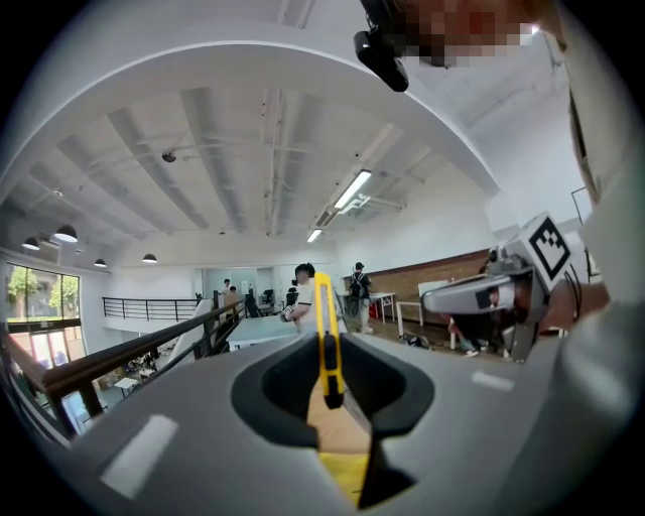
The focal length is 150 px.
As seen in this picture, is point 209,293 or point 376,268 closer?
point 376,268

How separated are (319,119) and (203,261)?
6.07m

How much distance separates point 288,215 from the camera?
4.73m

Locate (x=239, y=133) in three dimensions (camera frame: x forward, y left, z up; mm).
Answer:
(1858, 1435, 2033)

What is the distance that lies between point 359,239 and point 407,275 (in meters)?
2.16

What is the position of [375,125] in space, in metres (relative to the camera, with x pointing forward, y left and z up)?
(1.881, -0.749, 2.086)

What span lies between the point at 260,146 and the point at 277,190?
1.42m

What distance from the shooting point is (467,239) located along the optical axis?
7.185 feet

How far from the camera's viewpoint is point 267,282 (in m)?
5.89

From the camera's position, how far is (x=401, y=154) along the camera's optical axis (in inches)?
90.07

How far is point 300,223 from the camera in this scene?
540.8 centimetres

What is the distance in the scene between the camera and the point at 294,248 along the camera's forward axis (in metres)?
6.06

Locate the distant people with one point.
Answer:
(301, 286)

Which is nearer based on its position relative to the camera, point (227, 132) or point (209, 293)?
point (227, 132)

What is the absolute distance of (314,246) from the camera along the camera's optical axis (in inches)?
247.57

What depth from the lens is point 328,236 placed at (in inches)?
253.63

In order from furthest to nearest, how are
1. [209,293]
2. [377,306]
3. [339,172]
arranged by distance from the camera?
[209,293]
[377,306]
[339,172]

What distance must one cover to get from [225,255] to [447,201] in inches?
276.65
